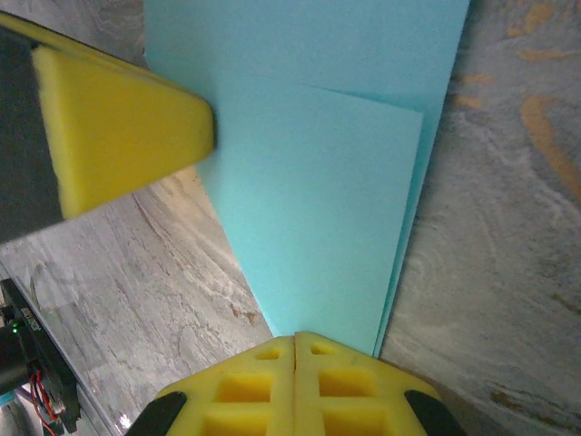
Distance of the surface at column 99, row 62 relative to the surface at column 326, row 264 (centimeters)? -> 6.7 centimeters.
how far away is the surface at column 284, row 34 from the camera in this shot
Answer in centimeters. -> 7.5 centimeters.
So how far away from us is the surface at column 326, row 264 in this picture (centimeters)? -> 8.1 centimeters.
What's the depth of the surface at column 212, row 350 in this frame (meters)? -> 0.128 meters.
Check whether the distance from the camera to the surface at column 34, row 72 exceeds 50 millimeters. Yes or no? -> Yes.
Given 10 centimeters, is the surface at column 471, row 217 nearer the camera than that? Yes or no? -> Yes.
